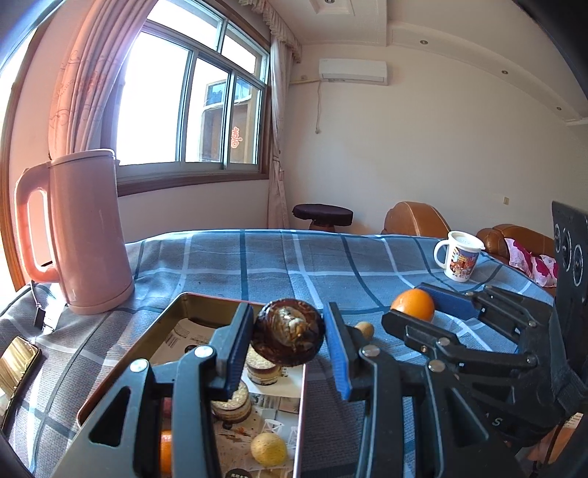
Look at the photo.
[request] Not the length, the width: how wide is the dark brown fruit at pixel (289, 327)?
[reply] around 3.7 centimeters
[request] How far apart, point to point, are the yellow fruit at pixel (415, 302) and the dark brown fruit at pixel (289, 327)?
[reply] around 9.5 centimeters
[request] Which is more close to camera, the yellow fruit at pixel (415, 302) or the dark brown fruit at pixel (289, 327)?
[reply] the dark brown fruit
